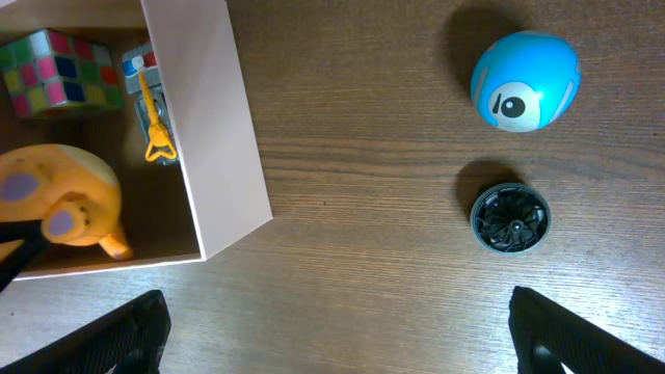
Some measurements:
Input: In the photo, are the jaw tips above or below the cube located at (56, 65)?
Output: below
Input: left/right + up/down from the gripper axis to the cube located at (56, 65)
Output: 213 mm to the left, 48 mm up
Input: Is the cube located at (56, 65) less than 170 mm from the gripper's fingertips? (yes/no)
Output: no
